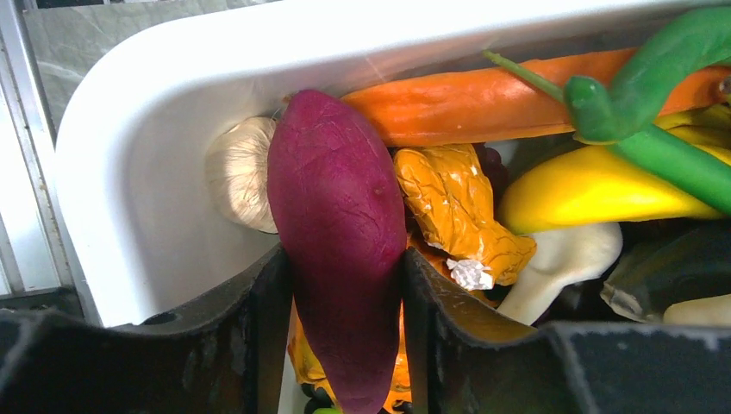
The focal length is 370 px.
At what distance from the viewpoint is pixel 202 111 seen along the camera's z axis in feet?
0.380

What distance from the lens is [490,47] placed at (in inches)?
4.88

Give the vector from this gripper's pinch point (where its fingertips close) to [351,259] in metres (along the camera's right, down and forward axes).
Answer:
(0.002, -0.002, -0.030)

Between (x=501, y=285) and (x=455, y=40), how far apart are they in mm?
129

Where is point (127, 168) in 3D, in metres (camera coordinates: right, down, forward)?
(-0.063, -0.011, 0.098)

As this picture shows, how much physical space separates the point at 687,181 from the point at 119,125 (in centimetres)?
19.3

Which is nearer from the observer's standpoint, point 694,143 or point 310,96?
point 310,96

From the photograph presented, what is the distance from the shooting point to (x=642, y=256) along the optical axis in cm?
17.0

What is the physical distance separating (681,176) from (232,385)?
168 millimetres

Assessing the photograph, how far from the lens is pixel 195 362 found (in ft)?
0.198

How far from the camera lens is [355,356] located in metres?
0.131

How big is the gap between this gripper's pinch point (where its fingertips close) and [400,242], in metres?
0.029

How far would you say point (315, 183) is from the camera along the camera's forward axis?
11.4cm

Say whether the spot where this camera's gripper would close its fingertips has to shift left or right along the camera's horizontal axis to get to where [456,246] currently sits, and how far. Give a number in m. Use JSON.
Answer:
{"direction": "right", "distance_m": 0.045}

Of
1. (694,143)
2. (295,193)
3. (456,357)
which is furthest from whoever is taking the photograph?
(694,143)

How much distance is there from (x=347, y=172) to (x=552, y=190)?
0.103 m

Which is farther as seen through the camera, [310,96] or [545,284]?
[545,284]

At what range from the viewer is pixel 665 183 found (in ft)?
0.496

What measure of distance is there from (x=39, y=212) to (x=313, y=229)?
218 millimetres

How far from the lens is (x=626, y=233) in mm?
182

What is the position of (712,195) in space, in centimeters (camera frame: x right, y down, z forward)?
(13.5, -0.5, 14.3)

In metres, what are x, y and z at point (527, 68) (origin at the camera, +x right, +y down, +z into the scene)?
(0.059, -0.051, 0.133)

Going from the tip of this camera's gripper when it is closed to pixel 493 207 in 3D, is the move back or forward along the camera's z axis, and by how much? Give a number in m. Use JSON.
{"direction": "forward", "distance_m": 0.036}

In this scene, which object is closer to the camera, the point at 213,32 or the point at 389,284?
the point at 213,32

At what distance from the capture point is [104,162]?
0.096 metres

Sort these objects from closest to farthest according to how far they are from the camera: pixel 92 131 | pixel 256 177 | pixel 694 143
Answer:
pixel 92 131 < pixel 256 177 < pixel 694 143

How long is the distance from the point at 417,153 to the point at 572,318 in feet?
0.456
